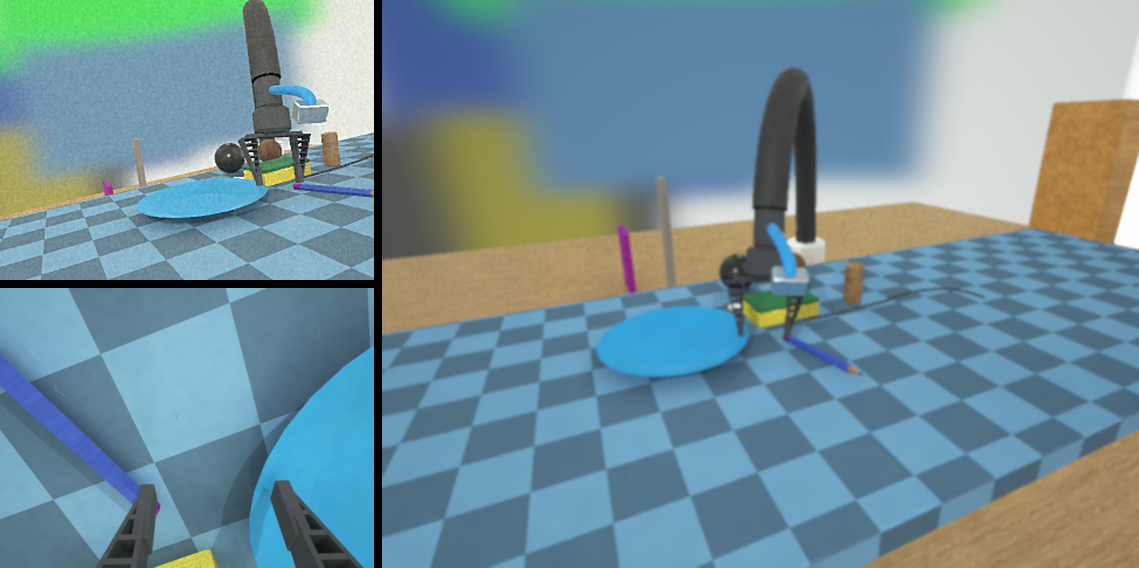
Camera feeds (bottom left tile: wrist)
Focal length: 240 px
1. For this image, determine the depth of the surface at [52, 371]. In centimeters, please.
10.3 cm, roughly.
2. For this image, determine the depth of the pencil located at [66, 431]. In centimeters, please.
10.4 cm, roughly.
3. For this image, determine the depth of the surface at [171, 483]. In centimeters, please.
13.2 cm, roughly.
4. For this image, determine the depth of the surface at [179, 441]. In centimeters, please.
12.2 cm, roughly.
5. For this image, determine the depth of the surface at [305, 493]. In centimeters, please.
13.5 cm, roughly.
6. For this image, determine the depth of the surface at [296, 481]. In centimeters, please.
12.6 cm, roughly.
